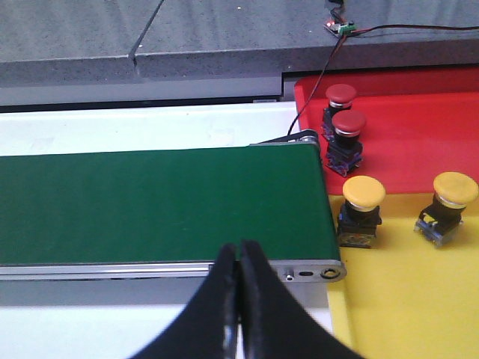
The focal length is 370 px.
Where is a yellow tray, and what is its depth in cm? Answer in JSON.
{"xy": [405, 302], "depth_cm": 33.8}
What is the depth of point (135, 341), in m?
0.337
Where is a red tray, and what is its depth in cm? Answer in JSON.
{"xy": [420, 134], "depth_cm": 50.2}
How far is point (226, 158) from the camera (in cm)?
40.1
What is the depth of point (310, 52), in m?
0.527
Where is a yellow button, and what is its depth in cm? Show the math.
Location: (363, 191)
Edge pixels: (345, 182), (382, 200)
Apparent size = √((382 - 345)² + (200 - 182)²) = 41 px
Real size ≈ 3.6 cm
Depth = focal length × real size / apparent size = 370 × 3.6 / 41 = 32.5 cm
